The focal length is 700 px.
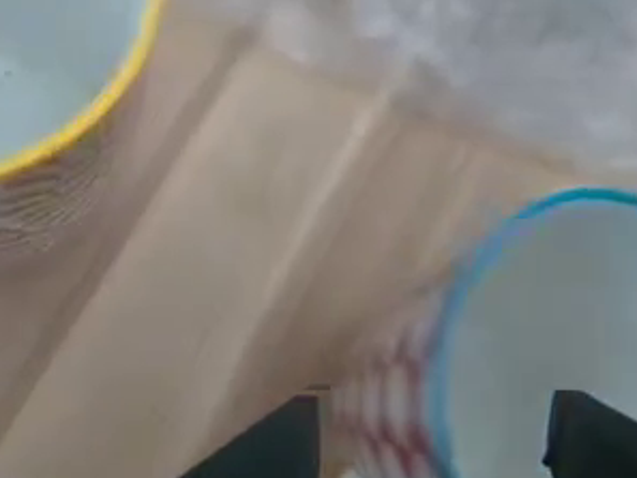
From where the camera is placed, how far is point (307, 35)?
245mm

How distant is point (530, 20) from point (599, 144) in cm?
5.5

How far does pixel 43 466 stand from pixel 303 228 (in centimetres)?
10.3

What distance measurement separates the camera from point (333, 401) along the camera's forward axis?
0.692 ft

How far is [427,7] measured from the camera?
0.26 meters

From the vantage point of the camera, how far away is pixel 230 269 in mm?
217

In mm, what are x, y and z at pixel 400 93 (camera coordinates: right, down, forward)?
(29, -51, 249)

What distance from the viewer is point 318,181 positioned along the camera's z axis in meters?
0.23

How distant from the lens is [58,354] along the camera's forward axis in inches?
7.77

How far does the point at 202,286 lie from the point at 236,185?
34 millimetres

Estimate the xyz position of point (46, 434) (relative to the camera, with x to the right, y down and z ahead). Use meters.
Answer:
(-0.074, 0.054, 0.191)

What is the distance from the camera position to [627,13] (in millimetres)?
287

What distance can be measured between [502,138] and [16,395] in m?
0.18

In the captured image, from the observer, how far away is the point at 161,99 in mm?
227

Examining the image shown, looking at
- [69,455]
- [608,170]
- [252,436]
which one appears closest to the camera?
[252,436]

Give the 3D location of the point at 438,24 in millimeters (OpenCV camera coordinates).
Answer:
(45, -78, 260)

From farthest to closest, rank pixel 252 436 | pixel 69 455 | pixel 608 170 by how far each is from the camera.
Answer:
1. pixel 608 170
2. pixel 69 455
3. pixel 252 436

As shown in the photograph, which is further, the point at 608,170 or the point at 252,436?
the point at 608,170

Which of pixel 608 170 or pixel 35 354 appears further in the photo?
pixel 608 170

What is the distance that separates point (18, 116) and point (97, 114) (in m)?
0.11

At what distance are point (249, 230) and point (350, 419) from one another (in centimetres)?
6.9

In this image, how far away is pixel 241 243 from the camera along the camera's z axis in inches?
8.67

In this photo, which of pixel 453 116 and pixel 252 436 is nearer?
pixel 252 436
